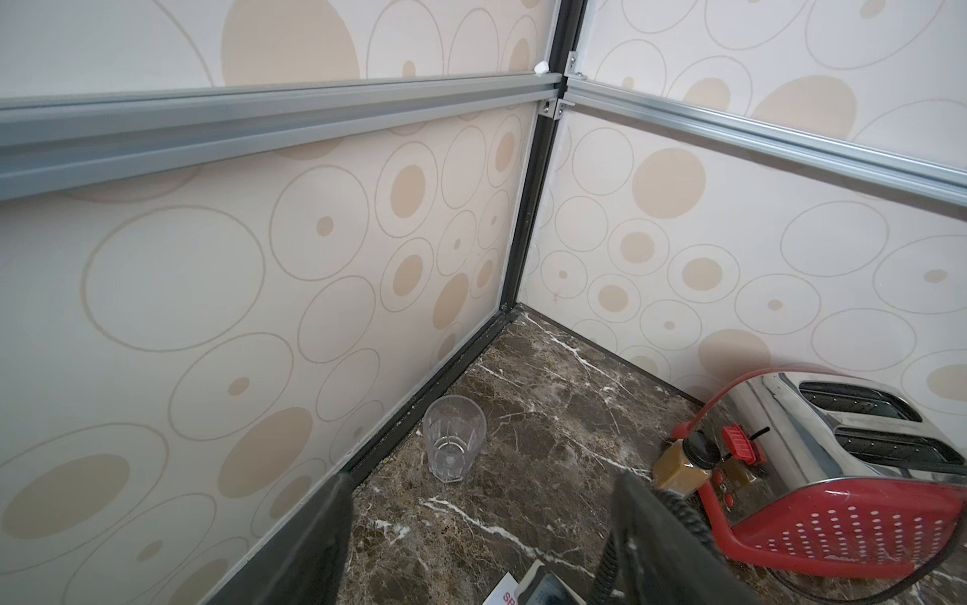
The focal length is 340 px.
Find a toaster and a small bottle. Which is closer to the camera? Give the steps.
Toaster: at (834, 492), depth ≈ 35.3 cm
Small bottle: at (683, 467), depth ≈ 45.4 cm
Depths: 35.3 < 45.4
Closer to the camera: toaster
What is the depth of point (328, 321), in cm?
37.3
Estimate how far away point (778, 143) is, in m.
0.44
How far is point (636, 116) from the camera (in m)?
0.50
